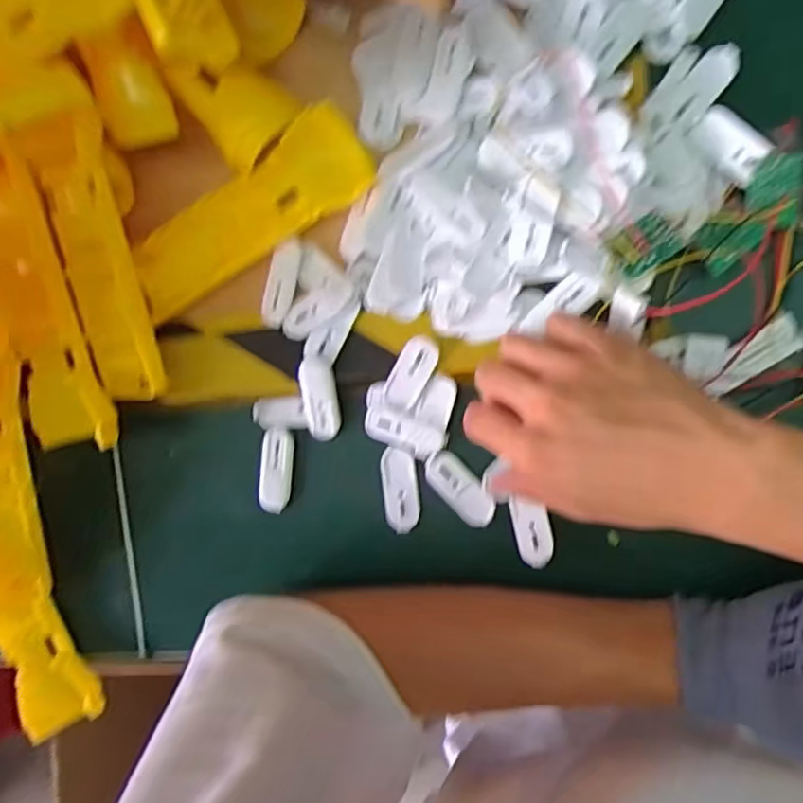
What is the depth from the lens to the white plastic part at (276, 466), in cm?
37.0
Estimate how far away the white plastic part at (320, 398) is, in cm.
35.7
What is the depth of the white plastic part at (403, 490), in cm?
36.4
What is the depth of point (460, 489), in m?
0.357
